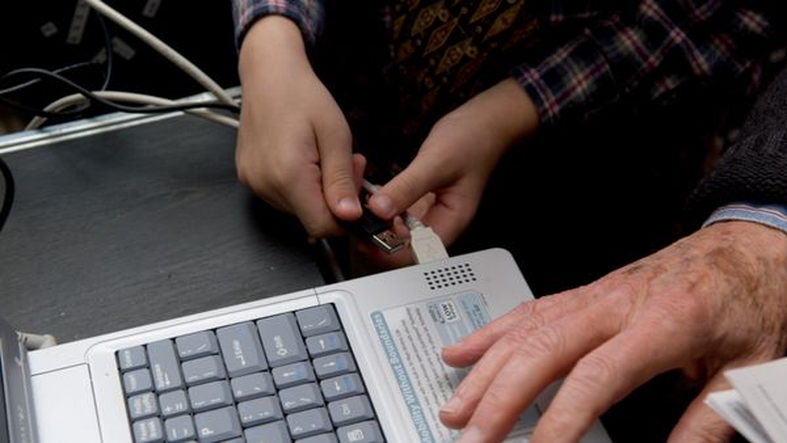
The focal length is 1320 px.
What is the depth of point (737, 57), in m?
1.20
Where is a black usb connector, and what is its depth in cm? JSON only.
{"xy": [375, 231], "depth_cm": 98.9}
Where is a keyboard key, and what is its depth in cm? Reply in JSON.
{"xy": [242, 349], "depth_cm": 86.6}
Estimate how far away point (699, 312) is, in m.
0.90
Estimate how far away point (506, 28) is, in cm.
116.6
